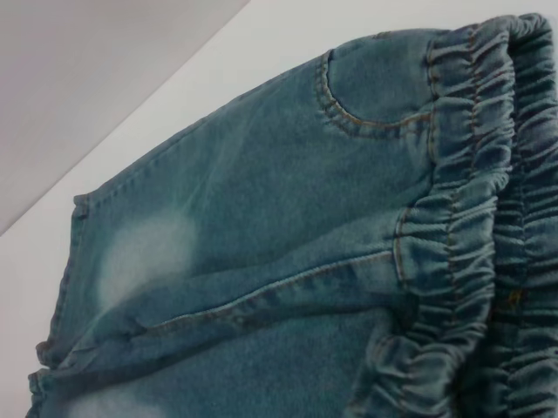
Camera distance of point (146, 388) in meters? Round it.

About 0.39 m

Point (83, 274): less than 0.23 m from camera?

Nope

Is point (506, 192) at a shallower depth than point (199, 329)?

Yep

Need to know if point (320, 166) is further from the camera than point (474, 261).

Yep

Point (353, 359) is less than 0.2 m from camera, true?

Nope

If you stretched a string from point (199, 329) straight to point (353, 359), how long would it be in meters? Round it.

About 0.13 m

